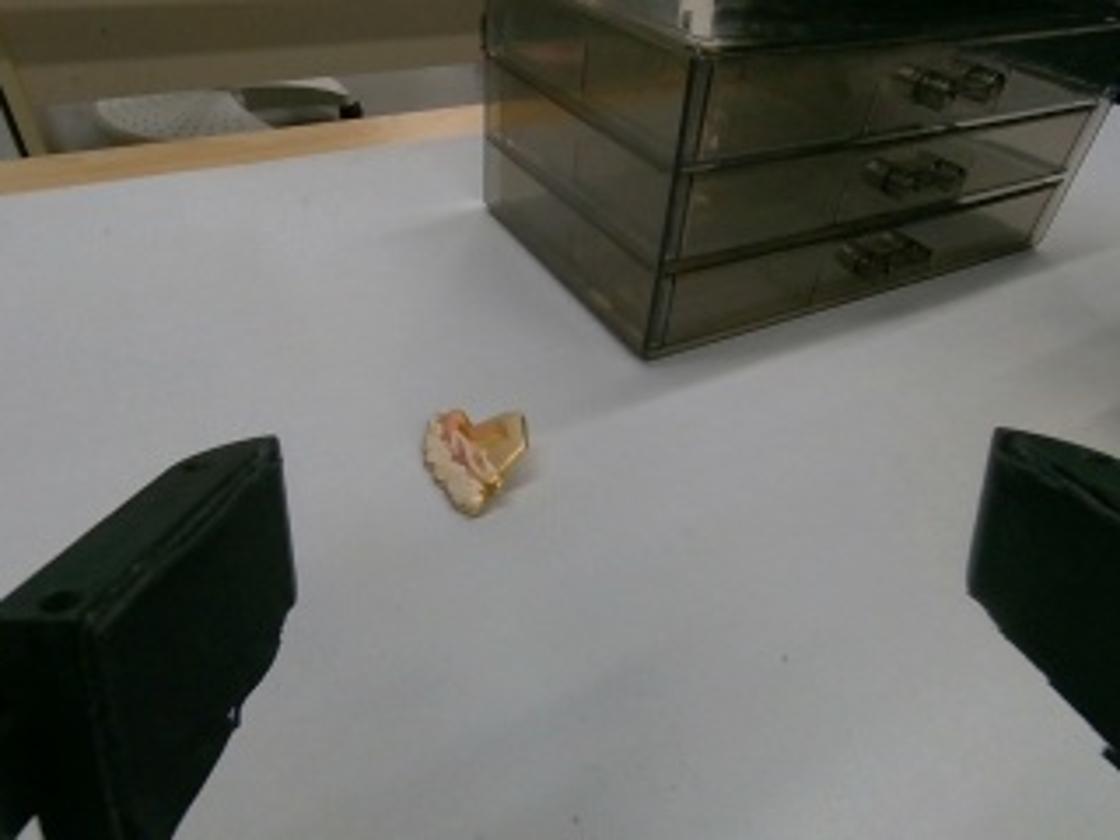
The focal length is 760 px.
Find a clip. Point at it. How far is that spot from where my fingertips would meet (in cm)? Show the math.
Where the fingertips would meet: at (614, 470), depth: about 11.4 cm
Clip: at (477, 460), depth: about 22.2 cm
Forward = object depth - fingertip depth = 22.2 - 11.4 = 10.8 cm
Right of the fingertips: about -3.1 cm
Down from the fingertips: about 0.4 cm
Total distance = sqrt(forward^2 + right^2 + down^2) = sqrt(10.8^2 + (-3.1)^2 + 0.4^2) = 11.2 cm
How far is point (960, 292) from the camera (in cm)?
33.1
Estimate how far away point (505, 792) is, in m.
0.159
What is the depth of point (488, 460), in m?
0.222
